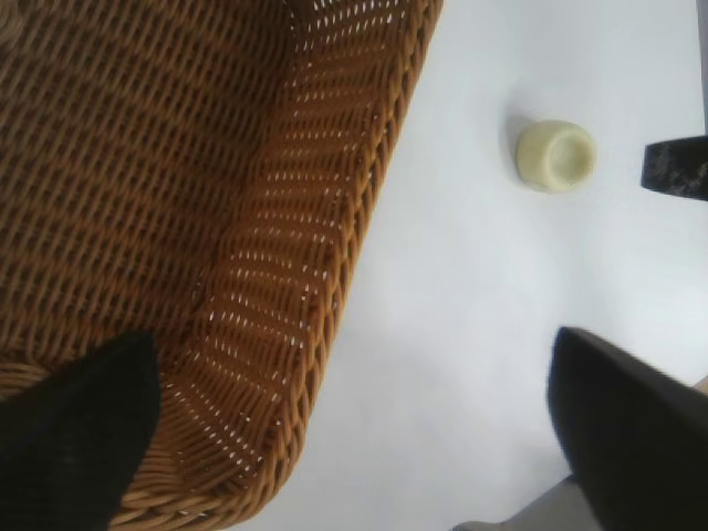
Q1. In this picture, how far from the camera is the basket seen at (354, 221)?
A1. Approximately 25.2 centimetres.

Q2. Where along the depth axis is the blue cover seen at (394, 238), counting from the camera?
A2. Not visible.

Q3. Distance of the point at (205, 310) from the lens?
A3. Approximately 28.9 centimetres.

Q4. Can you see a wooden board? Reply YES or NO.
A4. NO.

